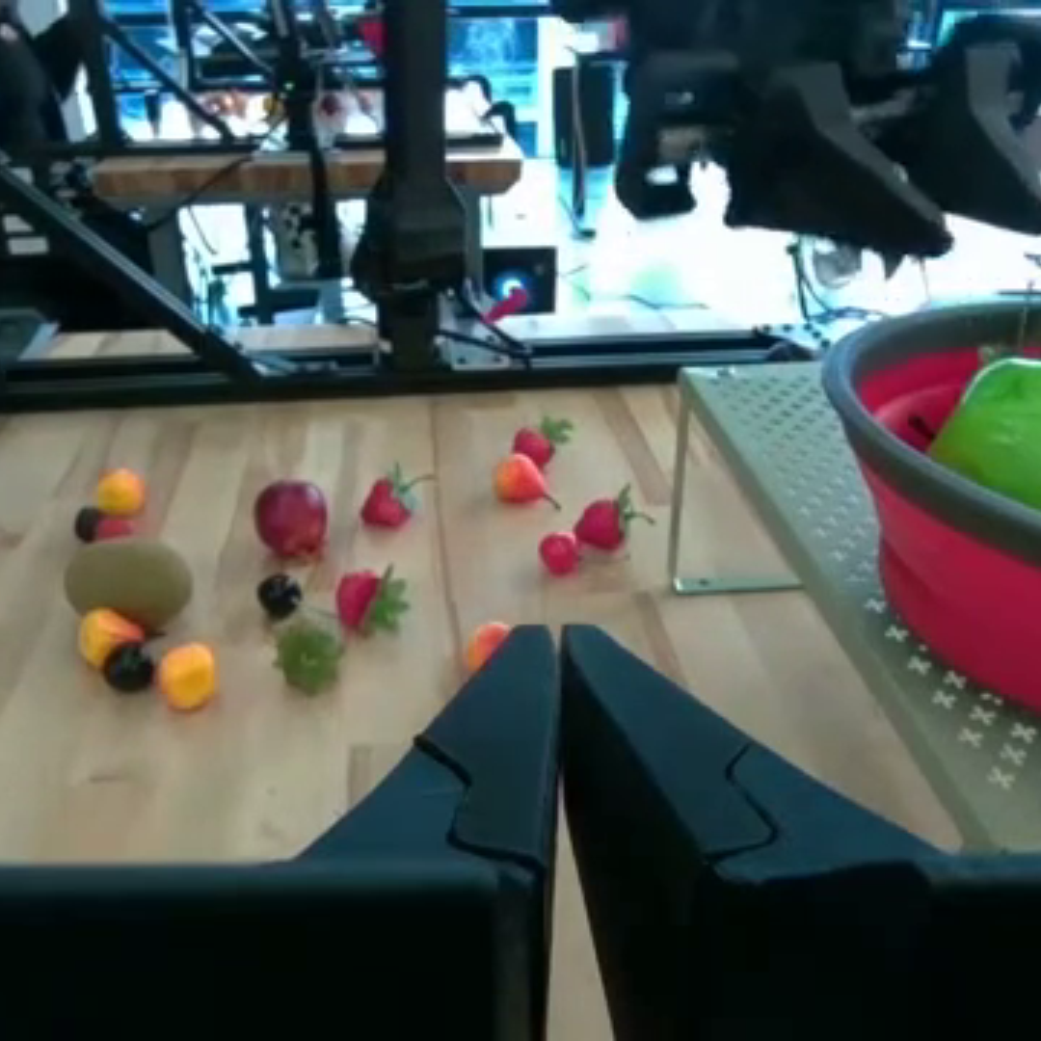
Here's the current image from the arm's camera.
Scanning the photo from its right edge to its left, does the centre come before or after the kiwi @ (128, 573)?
before
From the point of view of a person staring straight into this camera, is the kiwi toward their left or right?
right
